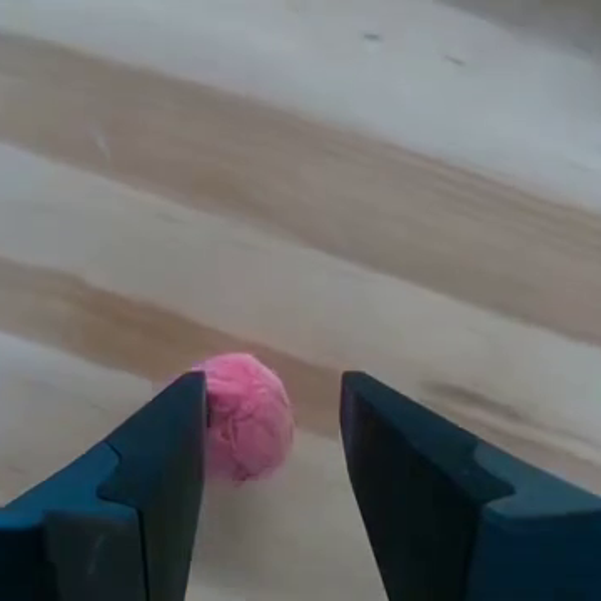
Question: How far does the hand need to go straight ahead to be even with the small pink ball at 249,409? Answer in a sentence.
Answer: Along where the gripper points, the separation between its tips and the small pink ball at 249,409 is 1.1 cm.

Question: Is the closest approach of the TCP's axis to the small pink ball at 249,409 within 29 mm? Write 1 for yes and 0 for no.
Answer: 1

